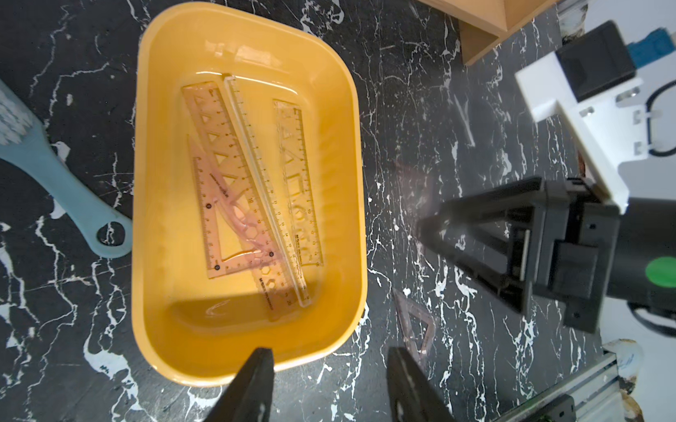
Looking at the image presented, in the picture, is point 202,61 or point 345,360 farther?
point 345,360

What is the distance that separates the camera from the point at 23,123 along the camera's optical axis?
18.0 cm

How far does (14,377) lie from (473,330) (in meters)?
0.452

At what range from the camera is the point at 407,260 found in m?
0.342

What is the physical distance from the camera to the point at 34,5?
19.4 cm

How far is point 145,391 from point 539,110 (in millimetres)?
333

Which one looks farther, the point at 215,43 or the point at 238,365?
the point at 215,43

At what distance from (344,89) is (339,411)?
296 mm

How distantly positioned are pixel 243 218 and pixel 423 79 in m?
0.303

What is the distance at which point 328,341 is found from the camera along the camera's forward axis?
0.218m

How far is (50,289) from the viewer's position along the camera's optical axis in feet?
0.608

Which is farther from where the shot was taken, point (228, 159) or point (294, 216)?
point (294, 216)

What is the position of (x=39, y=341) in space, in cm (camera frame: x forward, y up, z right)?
(18.1, -8.2, -20.0)

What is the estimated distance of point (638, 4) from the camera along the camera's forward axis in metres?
0.538

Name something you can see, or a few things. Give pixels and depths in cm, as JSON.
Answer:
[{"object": "storage box", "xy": [147, 178], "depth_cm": 17.1}, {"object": "marble table", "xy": [417, 93], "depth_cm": 37.5}]

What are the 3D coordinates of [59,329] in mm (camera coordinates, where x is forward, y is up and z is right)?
(186, -77, -192)

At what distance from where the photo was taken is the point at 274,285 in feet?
0.844

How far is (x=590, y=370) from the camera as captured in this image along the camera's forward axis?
523 mm
